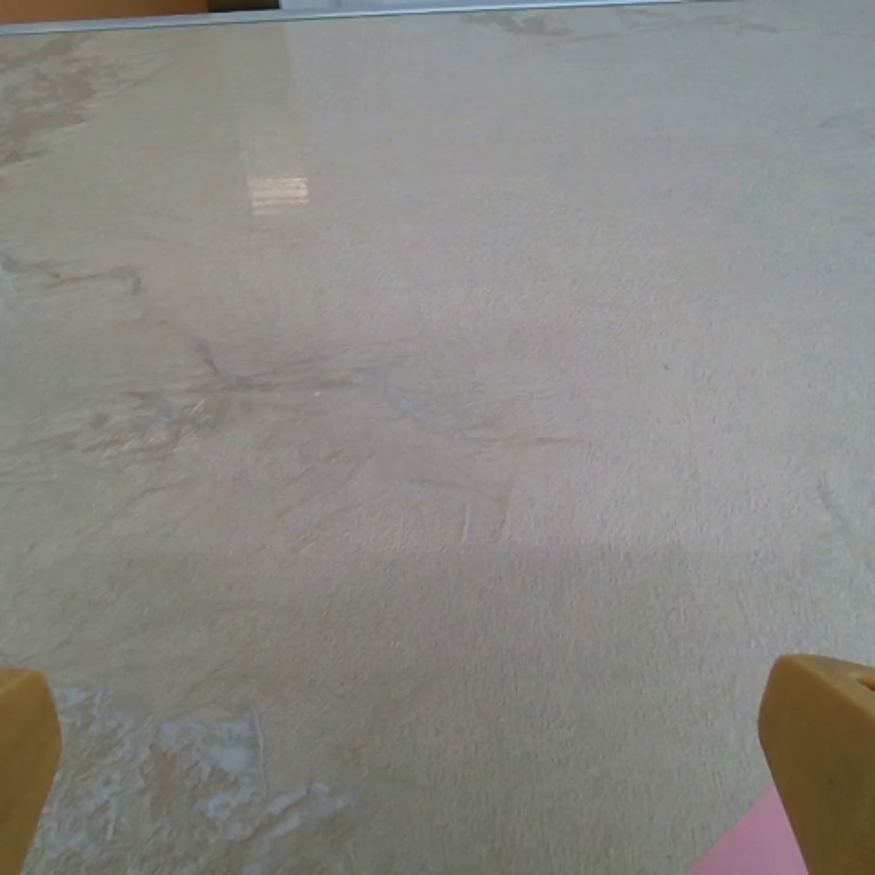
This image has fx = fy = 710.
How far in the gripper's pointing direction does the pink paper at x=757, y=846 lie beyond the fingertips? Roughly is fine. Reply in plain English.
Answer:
Something like 17 mm.
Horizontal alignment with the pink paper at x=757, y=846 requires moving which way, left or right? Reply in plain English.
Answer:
From what I can see, right.
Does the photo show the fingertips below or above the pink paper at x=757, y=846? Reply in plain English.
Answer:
The fingertips appear above the pink paper at x=757, y=846 in the photo.
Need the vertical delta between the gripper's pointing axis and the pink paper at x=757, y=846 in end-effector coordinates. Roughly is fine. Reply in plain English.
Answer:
A correction of 58 mm down.
